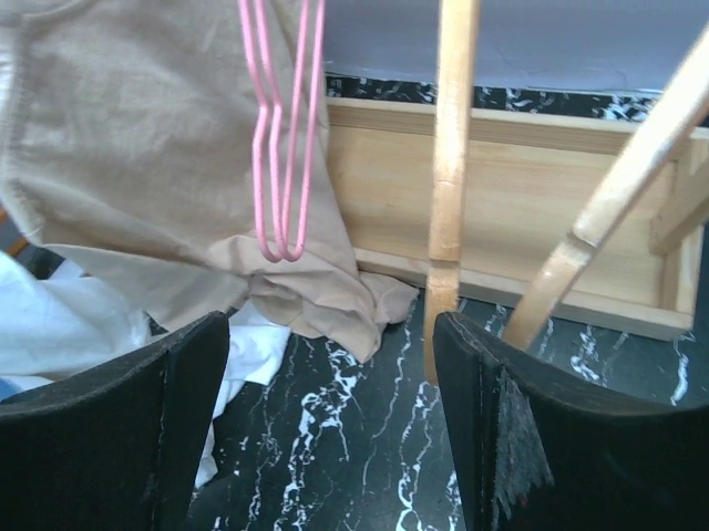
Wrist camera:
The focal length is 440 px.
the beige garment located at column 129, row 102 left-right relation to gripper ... left
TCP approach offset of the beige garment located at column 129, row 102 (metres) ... 0.245
